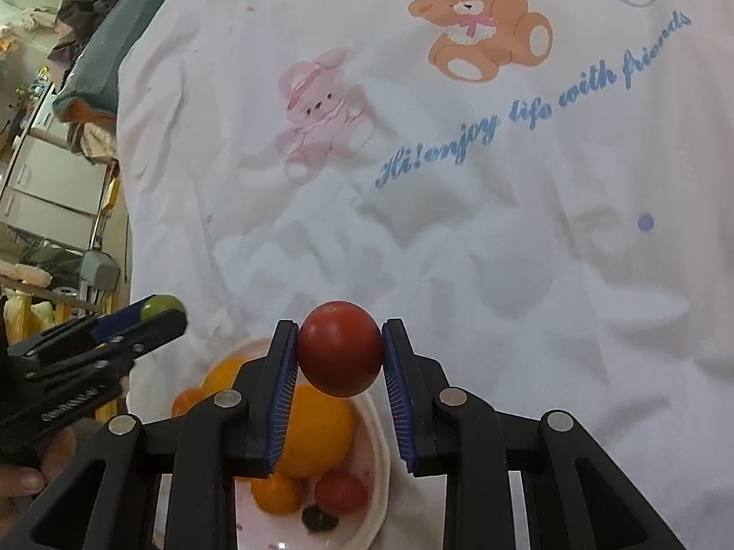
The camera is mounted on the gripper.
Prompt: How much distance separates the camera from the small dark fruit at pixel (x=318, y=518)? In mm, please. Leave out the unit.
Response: 189

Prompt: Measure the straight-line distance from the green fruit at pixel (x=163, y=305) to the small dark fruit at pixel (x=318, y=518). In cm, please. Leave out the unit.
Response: 17.9

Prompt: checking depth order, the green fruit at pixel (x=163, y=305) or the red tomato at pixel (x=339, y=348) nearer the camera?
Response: red tomato

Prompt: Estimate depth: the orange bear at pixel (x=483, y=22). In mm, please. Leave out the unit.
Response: 232

